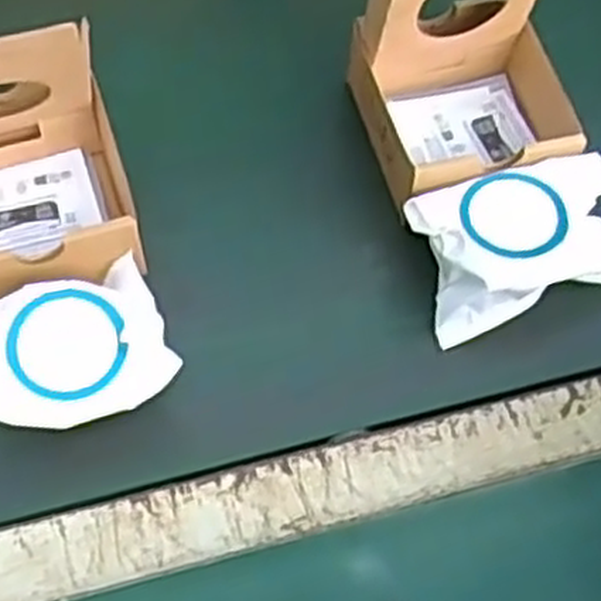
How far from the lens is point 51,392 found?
0.44 meters

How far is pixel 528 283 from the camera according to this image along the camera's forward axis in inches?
19.13

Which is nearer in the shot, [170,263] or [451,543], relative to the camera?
[451,543]

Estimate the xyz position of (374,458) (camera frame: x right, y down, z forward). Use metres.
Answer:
(0.035, 0.075, 0.458)

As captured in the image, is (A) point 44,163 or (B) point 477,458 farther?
(A) point 44,163

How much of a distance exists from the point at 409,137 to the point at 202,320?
6.17 inches

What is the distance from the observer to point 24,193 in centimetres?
51.8

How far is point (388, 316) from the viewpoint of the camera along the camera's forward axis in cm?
51.0

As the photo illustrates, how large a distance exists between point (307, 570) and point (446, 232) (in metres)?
0.18

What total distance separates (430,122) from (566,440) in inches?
7.95

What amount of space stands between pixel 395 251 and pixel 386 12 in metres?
0.12

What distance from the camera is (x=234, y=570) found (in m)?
0.42

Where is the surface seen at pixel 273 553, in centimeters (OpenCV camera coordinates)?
(-1.2, 11.2, 42.7)

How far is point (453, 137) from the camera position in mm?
554

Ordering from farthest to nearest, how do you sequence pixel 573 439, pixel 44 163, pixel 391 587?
pixel 44 163, pixel 573 439, pixel 391 587

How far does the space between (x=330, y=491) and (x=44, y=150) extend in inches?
9.55

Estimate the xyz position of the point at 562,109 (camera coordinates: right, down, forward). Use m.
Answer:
(0.143, -0.104, 0.527)

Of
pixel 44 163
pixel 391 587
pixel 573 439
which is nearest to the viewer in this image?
pixel 391 587

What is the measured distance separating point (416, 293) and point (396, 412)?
0.06 m

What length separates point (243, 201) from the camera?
0.56 meters

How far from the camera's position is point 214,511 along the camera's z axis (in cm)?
44.2

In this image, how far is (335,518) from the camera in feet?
1.45
